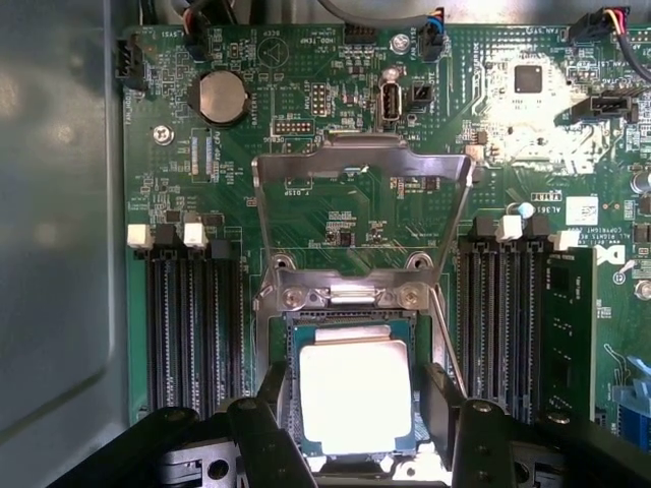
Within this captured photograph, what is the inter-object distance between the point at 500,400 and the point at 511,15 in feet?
0.54

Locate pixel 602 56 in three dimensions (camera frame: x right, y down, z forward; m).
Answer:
(0.113, -0.078, 0.161)

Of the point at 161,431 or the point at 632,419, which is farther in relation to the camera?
the point at 632,419

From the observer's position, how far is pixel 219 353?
0.531 ft

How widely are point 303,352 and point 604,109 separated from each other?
0.15 meters

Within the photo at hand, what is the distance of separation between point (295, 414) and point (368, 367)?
0.117 ft

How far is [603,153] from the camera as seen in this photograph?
0.532ft

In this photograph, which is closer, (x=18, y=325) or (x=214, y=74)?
(x=18, y=325)

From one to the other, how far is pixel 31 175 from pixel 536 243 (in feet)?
0.55

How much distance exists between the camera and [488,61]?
16.1 cm

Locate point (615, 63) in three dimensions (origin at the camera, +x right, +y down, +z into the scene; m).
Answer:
(0.118, -0.075, 0.161)

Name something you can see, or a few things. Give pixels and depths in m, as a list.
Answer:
- green motherboard (305,219): 0.162 m
- socket (351,296): 0.156 m

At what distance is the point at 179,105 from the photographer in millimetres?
161

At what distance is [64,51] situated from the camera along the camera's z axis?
128 millimetres

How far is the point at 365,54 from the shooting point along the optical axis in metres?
0.16

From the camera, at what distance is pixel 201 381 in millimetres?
162

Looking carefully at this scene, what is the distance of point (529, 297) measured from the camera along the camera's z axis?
0.16 meters

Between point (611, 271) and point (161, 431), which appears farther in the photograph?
point (611, 271)
